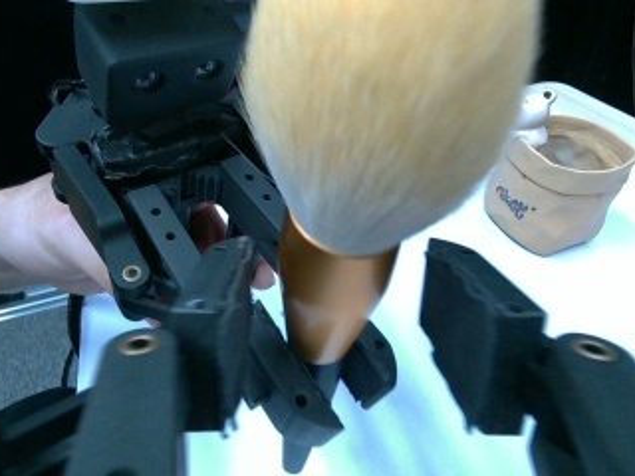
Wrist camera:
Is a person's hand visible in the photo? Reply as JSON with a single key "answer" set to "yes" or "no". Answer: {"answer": "yes"}
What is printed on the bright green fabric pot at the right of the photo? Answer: The fabric pot is beige or tan rather than bright green, and it has dark lettering on it.
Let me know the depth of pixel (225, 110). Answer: 160 mm
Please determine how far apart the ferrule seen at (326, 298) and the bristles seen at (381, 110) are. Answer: 38 mm
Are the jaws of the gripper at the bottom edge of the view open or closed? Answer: The gripper's jaws are open, with a clear gap between them.
